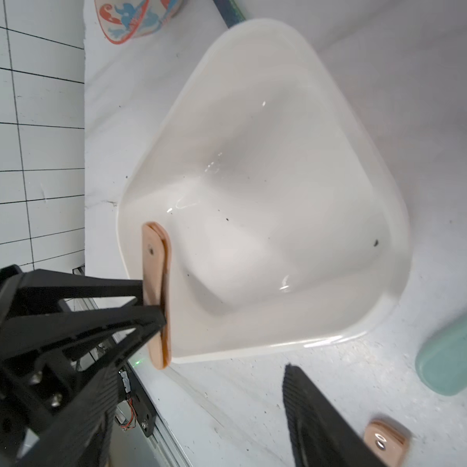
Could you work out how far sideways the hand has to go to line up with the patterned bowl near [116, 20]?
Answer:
For the patterned bowl near [116, 20]: 3.4 in left.
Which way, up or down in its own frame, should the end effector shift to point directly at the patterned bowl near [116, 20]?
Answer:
You'd move up.
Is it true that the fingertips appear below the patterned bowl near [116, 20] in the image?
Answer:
Yes.
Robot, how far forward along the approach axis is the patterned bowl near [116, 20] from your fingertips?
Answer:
Around 10.7 in forward.
